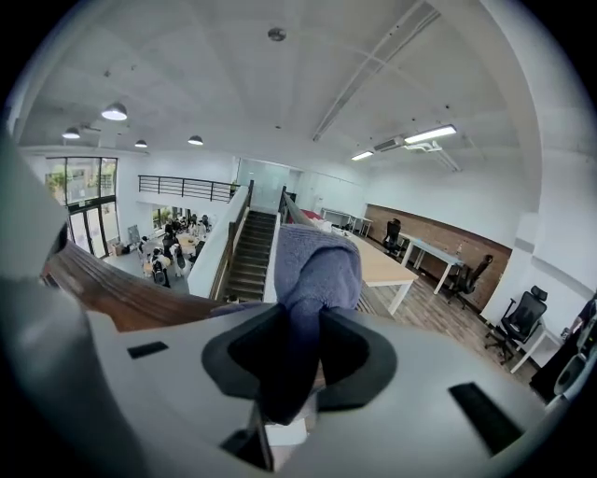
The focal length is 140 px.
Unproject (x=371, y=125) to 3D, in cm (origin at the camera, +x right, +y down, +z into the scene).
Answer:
(209.5, -318.8, 313.6)

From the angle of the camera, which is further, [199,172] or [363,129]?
[199,172]

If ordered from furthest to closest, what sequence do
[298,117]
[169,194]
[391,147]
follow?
[169,194], [298,117], [391,147]

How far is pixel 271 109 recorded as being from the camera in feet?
12.158

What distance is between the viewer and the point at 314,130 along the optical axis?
15.374 feet

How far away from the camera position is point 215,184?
5888 millimetres

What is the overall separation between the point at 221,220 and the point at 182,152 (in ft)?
17.207

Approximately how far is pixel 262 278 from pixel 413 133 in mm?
6160

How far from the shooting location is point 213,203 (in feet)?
19.702

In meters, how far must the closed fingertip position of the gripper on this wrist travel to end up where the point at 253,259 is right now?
4.970

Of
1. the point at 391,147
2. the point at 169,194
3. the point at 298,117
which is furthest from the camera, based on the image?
the point at 169,194

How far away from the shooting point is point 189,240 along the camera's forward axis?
6821 millimetres

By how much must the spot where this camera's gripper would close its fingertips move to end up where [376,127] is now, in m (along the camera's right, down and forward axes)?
(2.234, -3.188, 3.014)

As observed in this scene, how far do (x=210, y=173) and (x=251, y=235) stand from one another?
383.2 cm

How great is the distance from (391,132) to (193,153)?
26.135 ft

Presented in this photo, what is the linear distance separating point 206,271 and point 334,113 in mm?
5250

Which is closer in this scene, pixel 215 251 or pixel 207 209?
pixel 215 251

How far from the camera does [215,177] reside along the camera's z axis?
19.351ft

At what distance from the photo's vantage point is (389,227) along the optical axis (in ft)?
11.841

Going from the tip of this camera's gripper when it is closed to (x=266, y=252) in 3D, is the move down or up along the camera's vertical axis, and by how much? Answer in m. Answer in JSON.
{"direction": "down", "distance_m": 0.501}

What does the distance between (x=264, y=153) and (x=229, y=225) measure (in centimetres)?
363.4

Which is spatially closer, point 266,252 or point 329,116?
point 329,116

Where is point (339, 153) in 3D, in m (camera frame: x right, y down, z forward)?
(1.841, -3.779, 5.700)

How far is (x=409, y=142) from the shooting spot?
2.377 metres

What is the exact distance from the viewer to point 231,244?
4.443 metres

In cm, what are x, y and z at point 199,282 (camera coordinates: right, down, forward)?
(-212.9, 97.0, 260.1)

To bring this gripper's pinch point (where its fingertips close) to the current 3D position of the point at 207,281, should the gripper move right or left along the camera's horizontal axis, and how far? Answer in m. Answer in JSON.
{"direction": "left", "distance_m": 2.203}
